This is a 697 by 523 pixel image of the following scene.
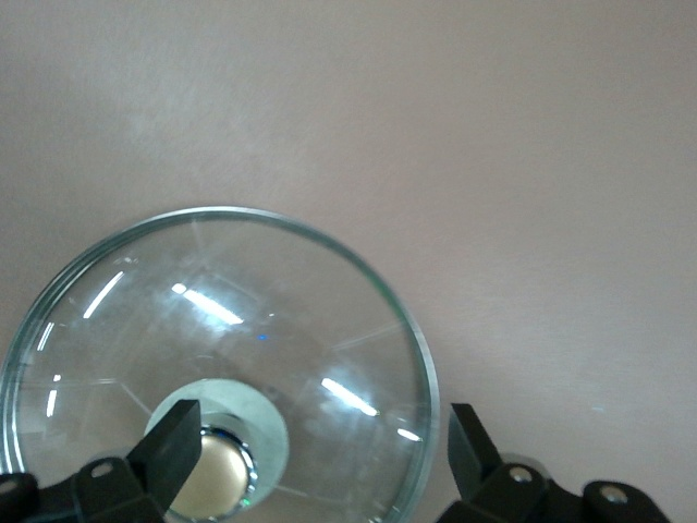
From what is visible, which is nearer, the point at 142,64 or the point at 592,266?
the point at 142,64

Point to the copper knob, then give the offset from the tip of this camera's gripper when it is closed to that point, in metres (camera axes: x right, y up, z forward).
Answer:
[212, 472], offset (-0.051, -0.028, 0.020)

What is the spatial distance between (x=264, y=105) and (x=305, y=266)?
0.094 meters

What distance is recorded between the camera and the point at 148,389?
23.7cm

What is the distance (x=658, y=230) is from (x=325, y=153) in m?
0.215

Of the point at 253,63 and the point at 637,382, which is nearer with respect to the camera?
the point at 253,63

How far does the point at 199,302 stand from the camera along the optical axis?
0.237 metres

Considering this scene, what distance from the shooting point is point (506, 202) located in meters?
0.254

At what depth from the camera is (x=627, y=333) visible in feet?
0.872

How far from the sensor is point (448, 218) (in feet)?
0.823

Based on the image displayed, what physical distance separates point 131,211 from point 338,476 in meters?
0.193

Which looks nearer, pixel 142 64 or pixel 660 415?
pixel 142 64

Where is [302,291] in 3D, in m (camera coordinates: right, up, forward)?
(-0.029, -0.015, 0.243)

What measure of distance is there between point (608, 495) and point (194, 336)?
206 mm

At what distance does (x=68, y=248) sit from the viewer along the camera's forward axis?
0.755 ft

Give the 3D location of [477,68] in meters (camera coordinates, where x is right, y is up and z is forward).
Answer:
(0.074, 0.117, 0.249)

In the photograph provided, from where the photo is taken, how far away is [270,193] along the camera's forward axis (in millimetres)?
240

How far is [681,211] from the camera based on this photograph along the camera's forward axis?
266 millimetres
